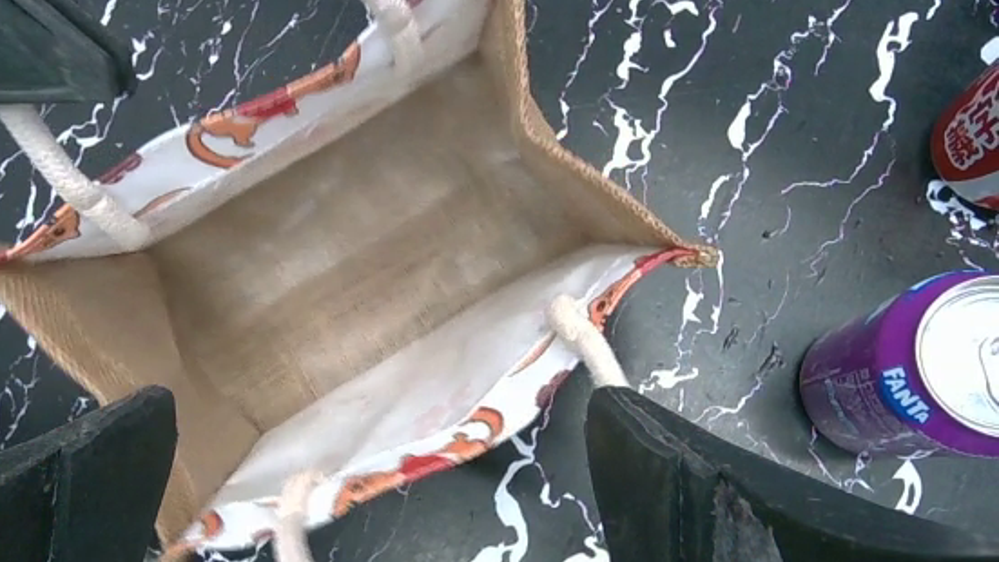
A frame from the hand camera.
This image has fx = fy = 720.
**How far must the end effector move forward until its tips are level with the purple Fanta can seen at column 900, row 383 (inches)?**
Around 2.0 inches.

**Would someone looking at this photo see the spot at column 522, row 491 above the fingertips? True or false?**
False.

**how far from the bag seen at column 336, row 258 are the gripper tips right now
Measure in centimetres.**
Around 22.3 centimetres.

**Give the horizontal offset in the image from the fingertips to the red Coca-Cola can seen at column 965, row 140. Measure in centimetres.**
Right 25.5 centimetres.

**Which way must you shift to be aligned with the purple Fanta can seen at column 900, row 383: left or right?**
Right.

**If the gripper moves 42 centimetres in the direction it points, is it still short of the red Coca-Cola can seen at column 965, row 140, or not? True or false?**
False.

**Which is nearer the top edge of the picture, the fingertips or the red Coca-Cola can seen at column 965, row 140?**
The red Coca-Cola can seen at column 965, row 140.

